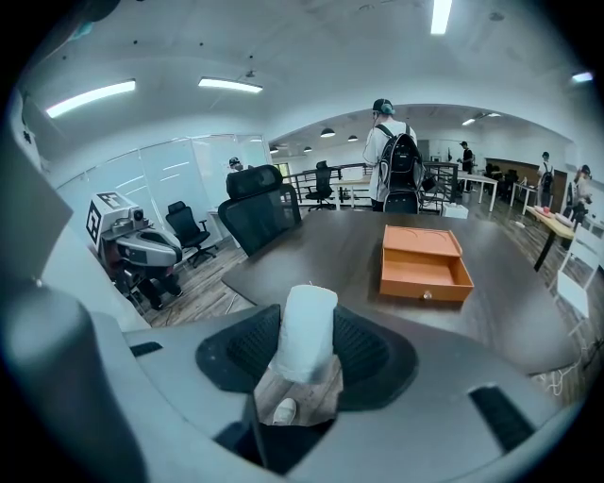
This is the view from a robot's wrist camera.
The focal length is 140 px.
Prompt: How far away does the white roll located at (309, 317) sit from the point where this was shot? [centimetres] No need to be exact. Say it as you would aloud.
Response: nine centimetres

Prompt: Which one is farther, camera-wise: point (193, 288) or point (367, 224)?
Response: point (193, 288)

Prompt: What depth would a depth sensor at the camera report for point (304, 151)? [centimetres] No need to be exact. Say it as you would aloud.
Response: four hundred thirty-six centimetres

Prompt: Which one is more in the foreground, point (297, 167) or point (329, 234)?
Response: point (329, 234)

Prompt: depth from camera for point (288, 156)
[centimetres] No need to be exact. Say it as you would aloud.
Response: four hundred sixty-four centimetres

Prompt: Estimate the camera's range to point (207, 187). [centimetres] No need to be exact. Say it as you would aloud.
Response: two hundred seventy-eight centimetres

